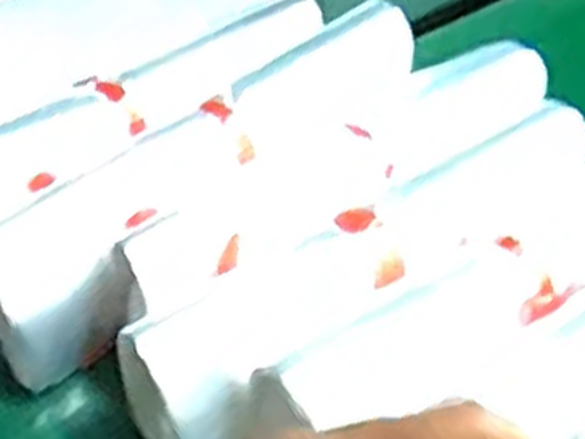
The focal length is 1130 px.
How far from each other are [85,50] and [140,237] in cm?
9.8

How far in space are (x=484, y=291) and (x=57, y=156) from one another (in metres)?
0.160

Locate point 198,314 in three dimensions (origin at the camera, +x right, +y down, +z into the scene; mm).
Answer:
(-31, 32, 376)

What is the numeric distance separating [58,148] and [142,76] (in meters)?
0.051

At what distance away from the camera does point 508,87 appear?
0.469 meters

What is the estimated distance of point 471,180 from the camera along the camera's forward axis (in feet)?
1.424

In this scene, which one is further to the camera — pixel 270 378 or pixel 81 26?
pixel 81 26

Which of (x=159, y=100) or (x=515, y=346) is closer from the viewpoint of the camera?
(x=515, y=346)

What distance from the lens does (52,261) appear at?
0.393 metres

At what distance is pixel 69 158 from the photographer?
0.408m

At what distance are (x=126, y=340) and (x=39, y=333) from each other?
4.6 cm

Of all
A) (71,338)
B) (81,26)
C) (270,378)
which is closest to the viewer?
(270,378)

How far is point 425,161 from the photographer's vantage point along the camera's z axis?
0.439 m

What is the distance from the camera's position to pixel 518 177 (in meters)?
0.438

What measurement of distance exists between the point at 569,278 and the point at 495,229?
0.031 metres

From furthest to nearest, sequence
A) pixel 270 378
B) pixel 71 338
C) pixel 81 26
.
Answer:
1. pixel 81 26
2. pixel 71 338
3. pixel 270 378

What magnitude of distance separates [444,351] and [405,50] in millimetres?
146

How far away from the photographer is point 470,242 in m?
0.415

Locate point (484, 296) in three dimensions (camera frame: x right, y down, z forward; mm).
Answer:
(66, 27, 402)

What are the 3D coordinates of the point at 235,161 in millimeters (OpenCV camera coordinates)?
(-21, -21, 423)

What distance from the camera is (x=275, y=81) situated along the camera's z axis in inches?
17.66

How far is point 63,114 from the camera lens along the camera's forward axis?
1.374ft
